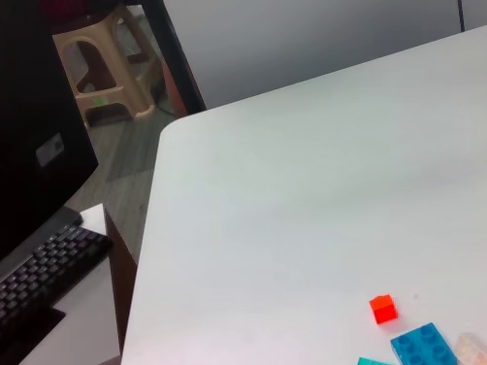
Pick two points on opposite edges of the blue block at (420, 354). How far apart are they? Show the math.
Physical span ≈ 3.0 cm
Endpoints: (401, 363), (445, 343)
Span in pixels = √((445 - 401)² + (363 - 343)²) = 48 px
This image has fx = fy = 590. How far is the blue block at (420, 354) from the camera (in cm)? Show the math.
Depth = focal length · physical span / span in pixels = 590 · 3.0 / 48 = 36.9 cm
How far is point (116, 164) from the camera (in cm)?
235.7
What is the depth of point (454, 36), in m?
0.725
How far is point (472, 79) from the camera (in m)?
0.636
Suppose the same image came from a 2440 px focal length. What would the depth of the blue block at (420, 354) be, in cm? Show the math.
Depth = focal length · physical span / span in pixels = 2440 · 3.0 / 48 = 152.5 cm
